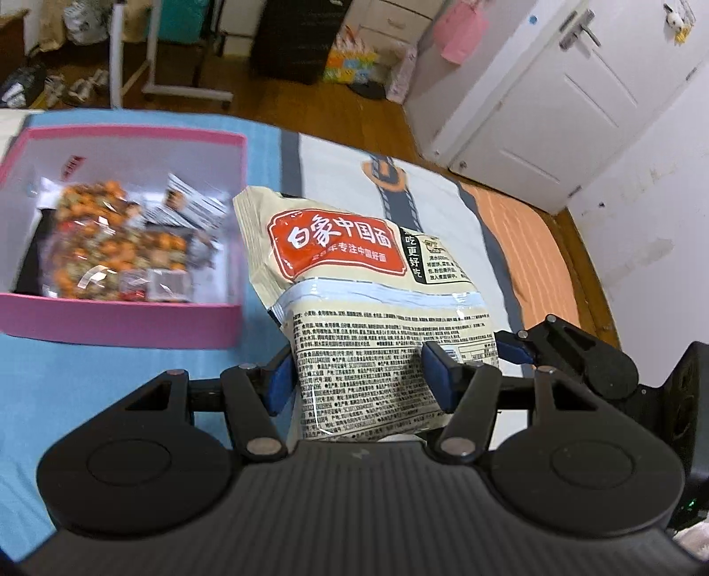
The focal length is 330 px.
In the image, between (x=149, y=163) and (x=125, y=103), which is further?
(x=125, y=103)

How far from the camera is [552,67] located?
95.0 cm

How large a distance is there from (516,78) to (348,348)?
137.1 cm

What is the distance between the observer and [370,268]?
0.477 ft

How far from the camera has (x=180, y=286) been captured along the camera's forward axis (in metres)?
0.269

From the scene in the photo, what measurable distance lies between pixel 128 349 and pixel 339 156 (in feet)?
1.378

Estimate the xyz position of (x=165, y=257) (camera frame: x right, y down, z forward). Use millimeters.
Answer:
(-179, -17, 270)

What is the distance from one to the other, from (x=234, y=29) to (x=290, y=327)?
1.695 meters

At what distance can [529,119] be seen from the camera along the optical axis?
1196 mm

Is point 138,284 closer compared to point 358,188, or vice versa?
point 138,284

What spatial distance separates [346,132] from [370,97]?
0.407 m

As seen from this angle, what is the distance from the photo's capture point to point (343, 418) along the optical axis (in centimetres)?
11.4

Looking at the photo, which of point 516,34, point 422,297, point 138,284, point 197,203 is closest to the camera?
point 422,297

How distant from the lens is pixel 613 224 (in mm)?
1379

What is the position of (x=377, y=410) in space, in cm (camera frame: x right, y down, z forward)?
(0.7, 5.3, 12.2)

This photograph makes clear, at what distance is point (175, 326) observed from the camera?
0.234m

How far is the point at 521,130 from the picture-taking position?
1.250m

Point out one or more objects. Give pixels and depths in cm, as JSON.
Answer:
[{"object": "bed", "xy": [111, 380], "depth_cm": 23.9}, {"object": "pink box", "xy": [124, 320], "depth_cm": 20.6}]
